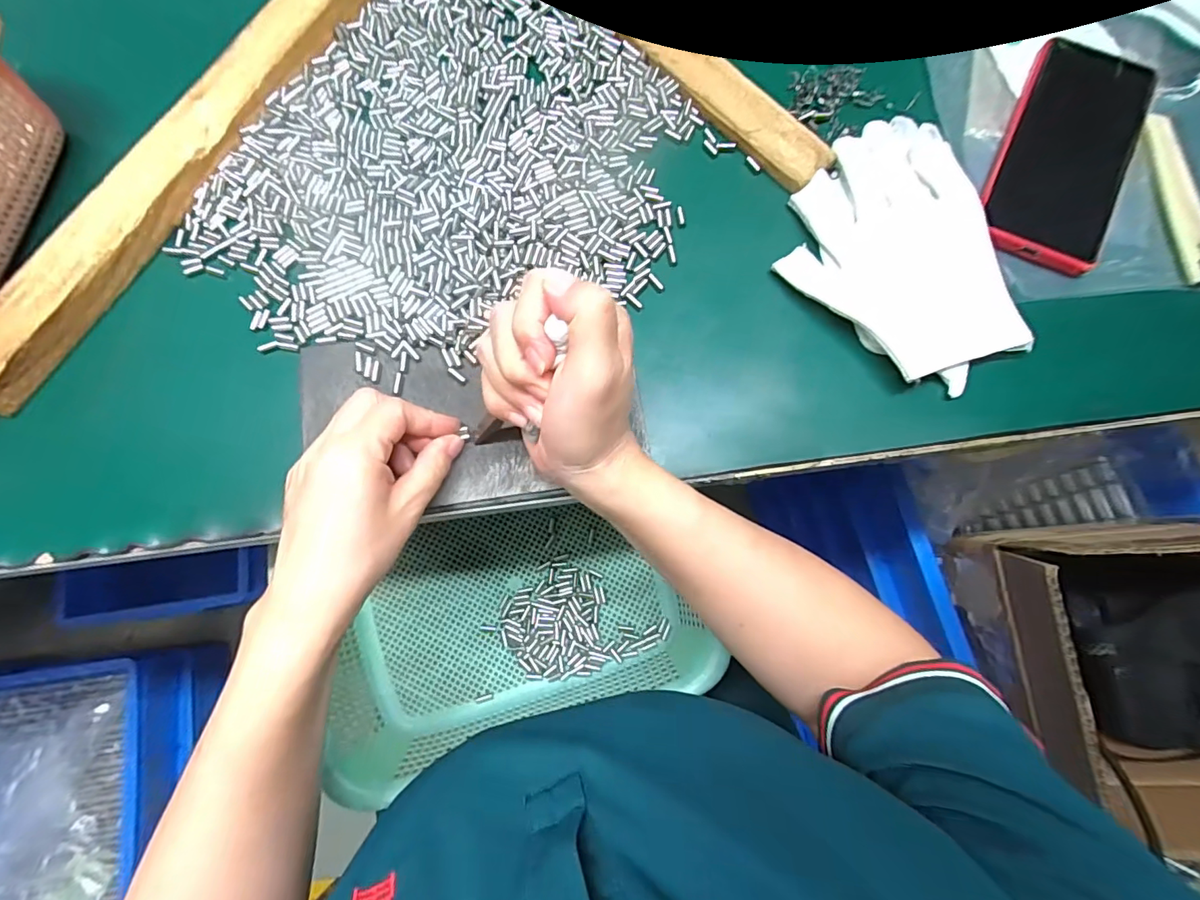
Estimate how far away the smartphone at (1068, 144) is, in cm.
33.6
